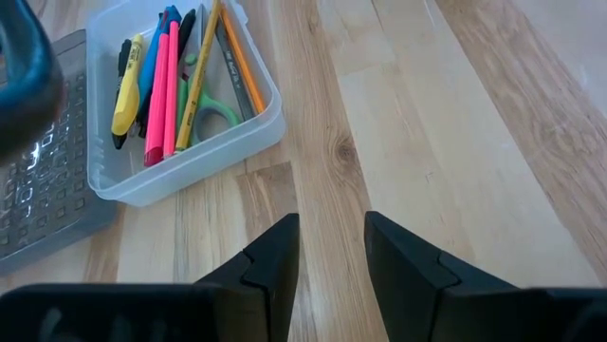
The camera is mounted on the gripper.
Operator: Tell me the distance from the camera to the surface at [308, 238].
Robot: About 0.181 m.
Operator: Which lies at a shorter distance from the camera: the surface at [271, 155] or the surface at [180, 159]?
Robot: That would be the surface at [180, 159].
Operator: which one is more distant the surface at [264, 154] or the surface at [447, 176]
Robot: The surface at [264, 154] is deeper.
